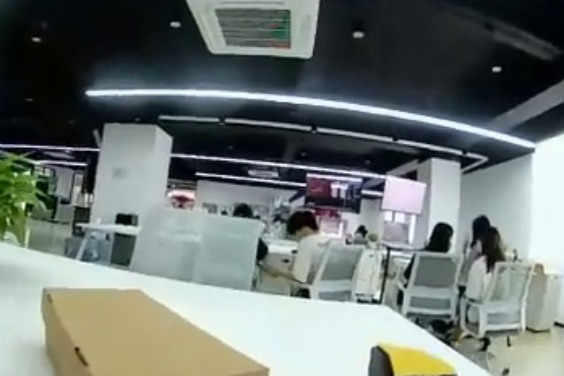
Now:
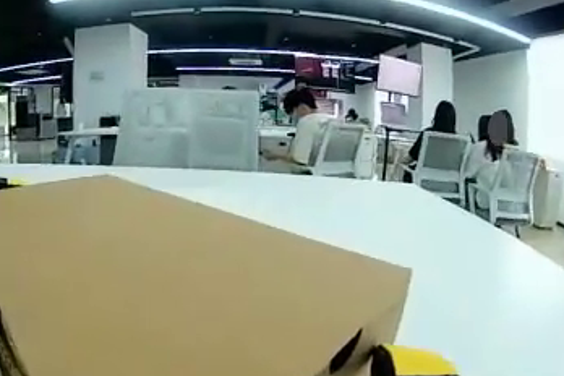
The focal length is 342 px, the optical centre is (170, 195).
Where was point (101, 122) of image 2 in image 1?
[117, 218]
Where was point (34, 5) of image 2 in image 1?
[71, 94]
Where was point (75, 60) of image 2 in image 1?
[101, 153]
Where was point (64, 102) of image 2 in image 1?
[84, 192]
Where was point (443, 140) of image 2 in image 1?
[435, 259]
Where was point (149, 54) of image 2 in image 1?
[172, 157]
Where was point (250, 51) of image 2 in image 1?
[268, 163]
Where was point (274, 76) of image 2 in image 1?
[289, 189]
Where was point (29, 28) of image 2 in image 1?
[63, 114]
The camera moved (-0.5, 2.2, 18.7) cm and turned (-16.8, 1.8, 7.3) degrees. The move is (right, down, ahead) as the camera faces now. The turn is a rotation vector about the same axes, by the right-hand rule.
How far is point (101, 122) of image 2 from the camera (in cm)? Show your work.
Same point in image 1: (117, 218)
Lens distortion: small
With the camera's turn undone = (117, 218) rotated by (16.8, -1.8, -7.3) degrees = (102, 124)
Disparity in y = 124 - 122 = 2 px, too small to triangulate
Estimated depth ~ 488.2 cm
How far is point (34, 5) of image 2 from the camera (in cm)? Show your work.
Same point in image 1: (71, 94)
Lens distortion: too large to triangulate
Estimated depth ~ 364.0 cm
